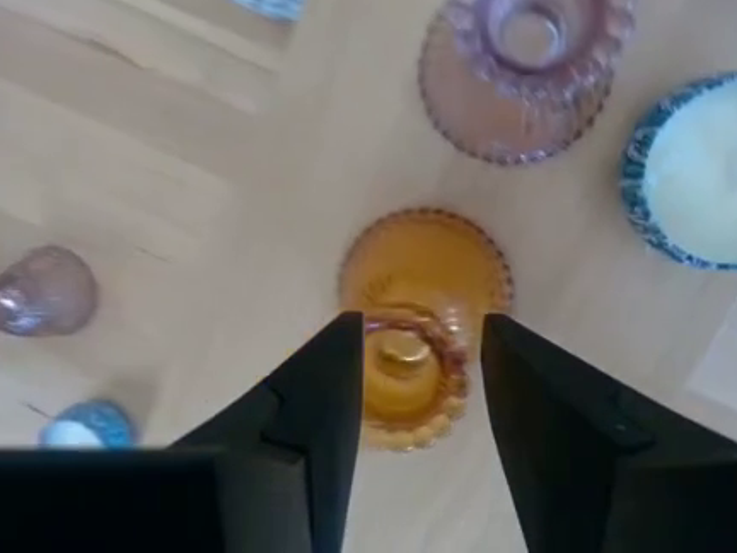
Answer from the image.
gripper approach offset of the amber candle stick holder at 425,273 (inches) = 4
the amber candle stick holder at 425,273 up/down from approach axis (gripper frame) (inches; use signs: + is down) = 1
